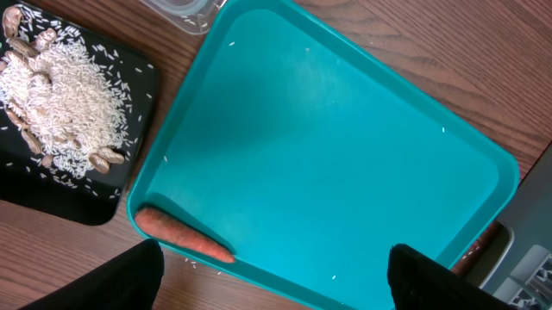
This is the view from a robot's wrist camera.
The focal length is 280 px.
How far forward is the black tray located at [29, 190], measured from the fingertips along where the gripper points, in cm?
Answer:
Roughly 18.1 cm.
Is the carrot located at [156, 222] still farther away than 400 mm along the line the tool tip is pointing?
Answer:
No.
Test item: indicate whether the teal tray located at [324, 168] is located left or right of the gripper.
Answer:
Right.
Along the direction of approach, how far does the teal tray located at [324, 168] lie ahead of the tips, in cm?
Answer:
Roughly 22.0 cm.
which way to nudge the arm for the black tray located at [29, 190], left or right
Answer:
Left.
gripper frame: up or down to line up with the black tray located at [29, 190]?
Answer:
Down.
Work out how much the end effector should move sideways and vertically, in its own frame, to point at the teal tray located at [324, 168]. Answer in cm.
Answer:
5.7 cm to the right; 8.7 cm down.
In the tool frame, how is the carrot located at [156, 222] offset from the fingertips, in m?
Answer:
0.131 m to the left; 0.128 m down; 0.172 m forward.
